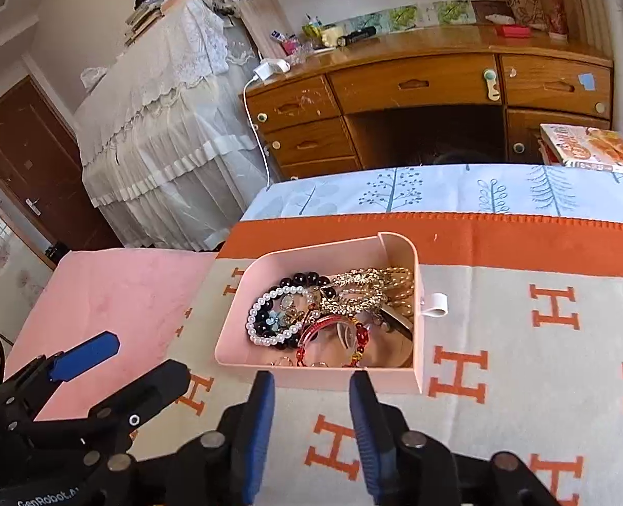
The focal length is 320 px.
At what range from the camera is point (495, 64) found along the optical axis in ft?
1.976

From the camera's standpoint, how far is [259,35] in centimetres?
104.4

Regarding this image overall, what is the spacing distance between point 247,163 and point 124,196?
2.859 ft

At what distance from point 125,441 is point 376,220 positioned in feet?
1.096

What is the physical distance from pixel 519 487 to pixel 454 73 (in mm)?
898

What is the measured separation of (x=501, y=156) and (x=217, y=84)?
1.098m

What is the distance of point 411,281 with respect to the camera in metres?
0.284

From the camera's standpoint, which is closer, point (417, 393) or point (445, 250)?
point (417, 393)

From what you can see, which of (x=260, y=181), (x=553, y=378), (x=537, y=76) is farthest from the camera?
(x=260, y=181)

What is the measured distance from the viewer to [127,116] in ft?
4.219

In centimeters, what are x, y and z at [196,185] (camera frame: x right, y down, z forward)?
(-51.3, -31.6, 134.1)

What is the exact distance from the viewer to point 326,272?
33.1 cm

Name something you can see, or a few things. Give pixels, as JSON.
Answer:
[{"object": "red bangle", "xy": [326, 327]}, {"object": "white pearl bracelet", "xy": [266, 339]}]

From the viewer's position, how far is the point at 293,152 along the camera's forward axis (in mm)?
1136

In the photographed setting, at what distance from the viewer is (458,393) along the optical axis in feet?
0.659

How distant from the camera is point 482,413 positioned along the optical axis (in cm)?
18.2

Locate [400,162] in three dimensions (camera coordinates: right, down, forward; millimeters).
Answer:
(356, -371, 1204)

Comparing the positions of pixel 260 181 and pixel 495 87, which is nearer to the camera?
pixel 495 87
